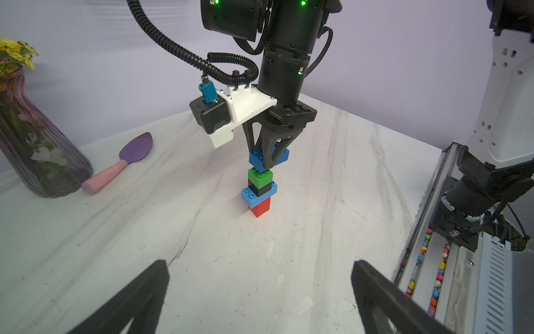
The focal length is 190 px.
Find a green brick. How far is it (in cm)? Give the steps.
Position in the image: (260, 179)
Opposite edges: (248, 176), (272, 181)
Size in pixels = √((272 − 248)² + (181 − 176)²) = 25 px
Actual size ≈ 4.2 cm
Distance from the camera = focal length × actual size / size in pixels = 190 × 4.2 / 25 = 31.9 cm
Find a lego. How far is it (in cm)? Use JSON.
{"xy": [253, 201], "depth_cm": 33.6}
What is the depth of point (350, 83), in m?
0.757
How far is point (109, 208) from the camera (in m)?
0.370
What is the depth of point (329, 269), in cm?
31.2
